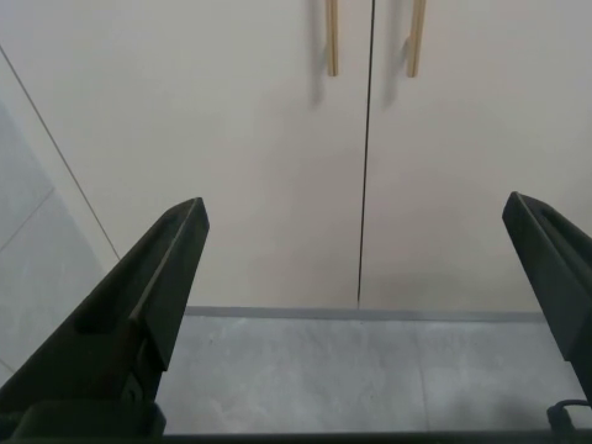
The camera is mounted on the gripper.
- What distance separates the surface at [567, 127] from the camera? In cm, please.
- approx. 44.2 centimetres
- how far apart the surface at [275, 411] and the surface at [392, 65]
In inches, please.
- approx. 22.8 inches
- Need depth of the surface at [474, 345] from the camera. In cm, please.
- approx. 75.4 centimetres
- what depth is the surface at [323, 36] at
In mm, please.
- approx. 397 millimetres
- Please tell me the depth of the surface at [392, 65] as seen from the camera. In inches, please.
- approx. 16.2 inches
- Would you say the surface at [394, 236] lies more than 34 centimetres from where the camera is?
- yes
